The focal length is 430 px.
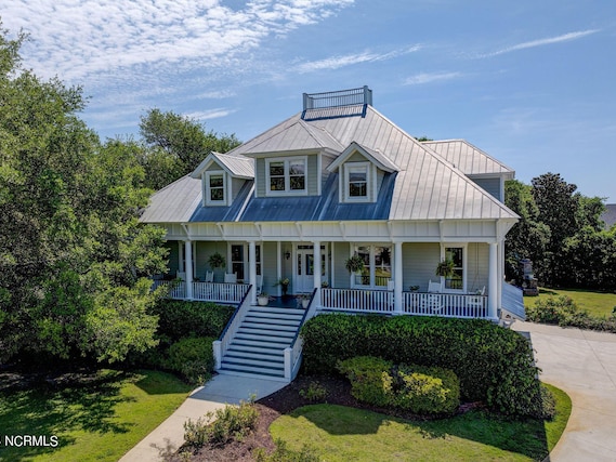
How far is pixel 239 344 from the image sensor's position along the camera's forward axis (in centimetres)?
1628

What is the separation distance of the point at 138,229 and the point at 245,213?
431 cm

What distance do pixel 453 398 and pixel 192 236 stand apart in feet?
40.7

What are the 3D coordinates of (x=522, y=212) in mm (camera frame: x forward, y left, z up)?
(33613, -16777, 1443)

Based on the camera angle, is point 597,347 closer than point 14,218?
No

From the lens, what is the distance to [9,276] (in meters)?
12.4

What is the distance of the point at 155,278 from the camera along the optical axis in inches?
850

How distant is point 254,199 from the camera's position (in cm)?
1889

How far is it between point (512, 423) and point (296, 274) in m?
10.8

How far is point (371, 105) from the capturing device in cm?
2241

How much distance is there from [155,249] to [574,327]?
2057 cm

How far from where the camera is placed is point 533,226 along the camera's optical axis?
112 ft

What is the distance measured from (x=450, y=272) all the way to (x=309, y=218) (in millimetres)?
5740

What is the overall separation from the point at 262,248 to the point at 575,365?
1363 cm

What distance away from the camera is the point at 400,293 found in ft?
51.0

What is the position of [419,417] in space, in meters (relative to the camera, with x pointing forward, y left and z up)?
(12.20, -3.17, -5.29)

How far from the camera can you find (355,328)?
14596 millimetres

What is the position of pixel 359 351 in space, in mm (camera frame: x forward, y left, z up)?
(14495, -1756, -4055)

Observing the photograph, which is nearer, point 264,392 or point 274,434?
point 274,434

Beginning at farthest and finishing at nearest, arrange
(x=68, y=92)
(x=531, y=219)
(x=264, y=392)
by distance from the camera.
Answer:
(x=531, y=219) → (x=68, y=92) → (x=264, y=392)

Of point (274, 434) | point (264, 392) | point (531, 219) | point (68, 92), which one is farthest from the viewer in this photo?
point (531, 219)

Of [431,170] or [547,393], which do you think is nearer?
[547,393]

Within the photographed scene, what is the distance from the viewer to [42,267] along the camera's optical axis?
1295 centimetres
